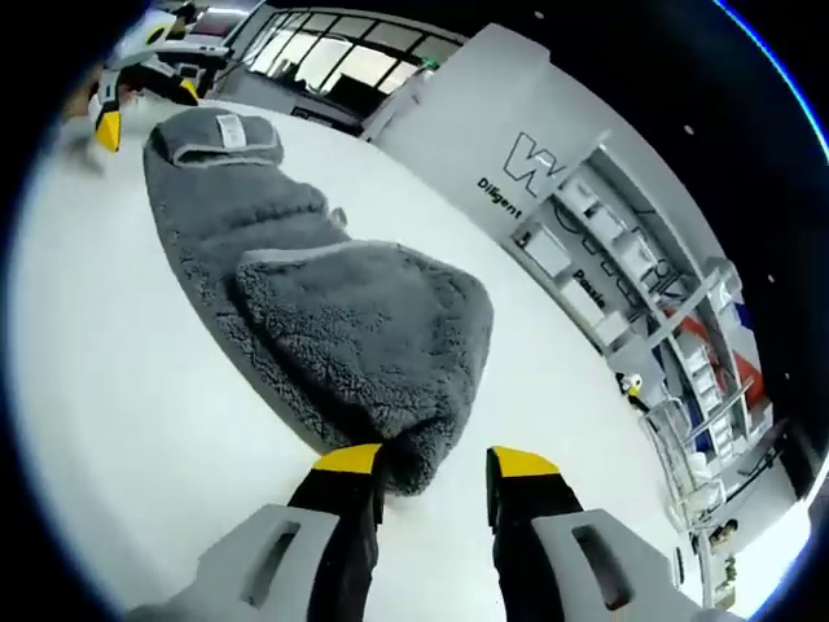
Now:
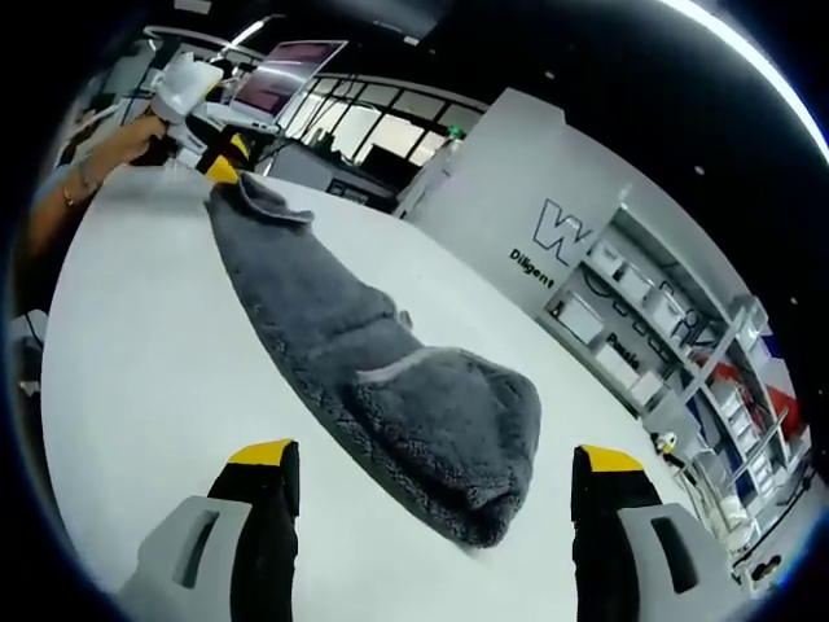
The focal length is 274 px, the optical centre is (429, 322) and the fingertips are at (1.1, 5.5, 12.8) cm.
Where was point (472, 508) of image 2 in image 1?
[381, 438]
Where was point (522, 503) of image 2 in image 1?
[458, 435]
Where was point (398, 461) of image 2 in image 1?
[283, 366]
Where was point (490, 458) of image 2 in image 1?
[410, 366]
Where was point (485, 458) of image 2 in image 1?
[402, 365]
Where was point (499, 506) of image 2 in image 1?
[421, 436]
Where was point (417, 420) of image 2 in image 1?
[309, 309]
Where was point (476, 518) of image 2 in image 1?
[389, 454]
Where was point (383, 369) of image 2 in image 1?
[281, 250]
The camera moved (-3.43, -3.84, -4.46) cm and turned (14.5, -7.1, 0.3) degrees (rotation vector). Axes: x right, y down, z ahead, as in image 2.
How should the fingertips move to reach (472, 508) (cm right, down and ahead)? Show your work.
Match in image 1: (381, 438)
Lens distortion: too large to triangulate
Depth ≈ 14.3 cm
Right of the camera ≈ 2.7 cm
Down from the camera ≈ 11.7 cm
Offset = (right, down, depth) − fingertips = (2.7, 11.7, 14.3) − (1.1, 5.5, 12.8) = (1.6, 6.2, 1.5) cm
Between the fingers? no
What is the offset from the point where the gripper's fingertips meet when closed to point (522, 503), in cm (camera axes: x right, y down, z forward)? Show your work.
Match in image 1: (458, 435)
Lens distortion: too large to triangulate
Depth ≈ 15.5 cm
Right of the camera ≈ 6.5 cm
Down from the camera ≈ 12.8 cm
Offset = (right, down, depth) − fingertips = (6.5, 12.8, 15.5) − (1.1, 5.5, 12.8) = (5.4, 7.3, 2.7) cm
Between the fingers? no
